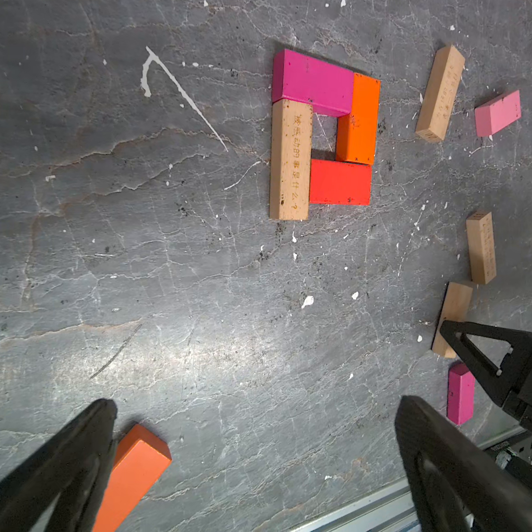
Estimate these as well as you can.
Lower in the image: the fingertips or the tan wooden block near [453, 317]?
The fingertips
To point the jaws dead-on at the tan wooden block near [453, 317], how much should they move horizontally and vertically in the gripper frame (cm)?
Right 21.3 centimetres; down 12.5 centimetres
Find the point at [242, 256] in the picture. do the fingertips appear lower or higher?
Lower
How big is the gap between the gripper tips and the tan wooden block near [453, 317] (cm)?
31.8 centimetres
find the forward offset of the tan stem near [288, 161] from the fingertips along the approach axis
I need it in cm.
14.9 centimetres
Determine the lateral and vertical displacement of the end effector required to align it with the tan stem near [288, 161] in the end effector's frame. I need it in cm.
Right 2.1 centimetres; up 4.3 centimetres
